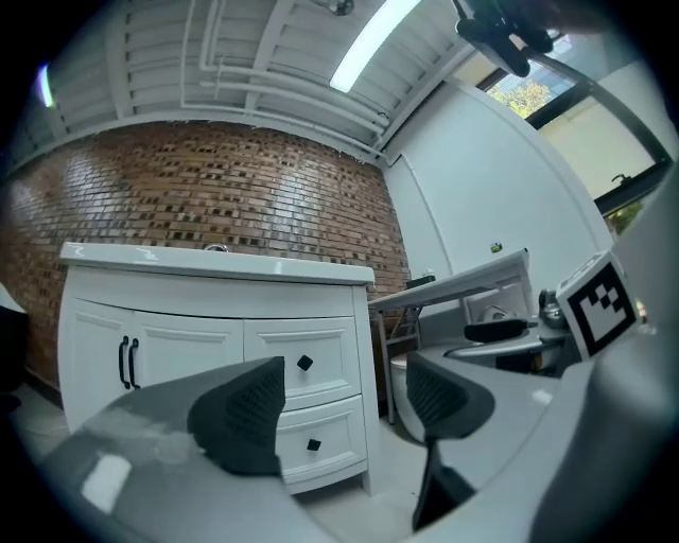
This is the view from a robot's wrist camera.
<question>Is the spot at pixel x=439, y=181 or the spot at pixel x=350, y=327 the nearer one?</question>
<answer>The spot at pixel x=350, y=327</answer>
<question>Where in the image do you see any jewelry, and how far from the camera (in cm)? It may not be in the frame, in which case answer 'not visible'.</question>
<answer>not visible</answer>
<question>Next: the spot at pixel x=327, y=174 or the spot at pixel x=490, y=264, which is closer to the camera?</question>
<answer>The spot at pixel x=490, y=264</answer>
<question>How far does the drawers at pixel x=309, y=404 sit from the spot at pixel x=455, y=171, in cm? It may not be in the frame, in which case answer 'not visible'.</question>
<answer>163.9 cm</answer>
